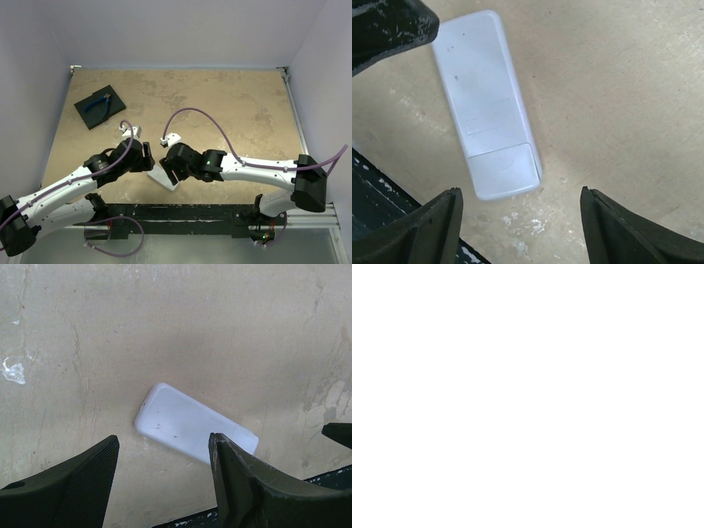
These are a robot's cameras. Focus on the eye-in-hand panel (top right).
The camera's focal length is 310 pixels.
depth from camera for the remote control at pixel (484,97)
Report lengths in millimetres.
~227 millimetres

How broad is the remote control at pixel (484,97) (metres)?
~0.053 metres

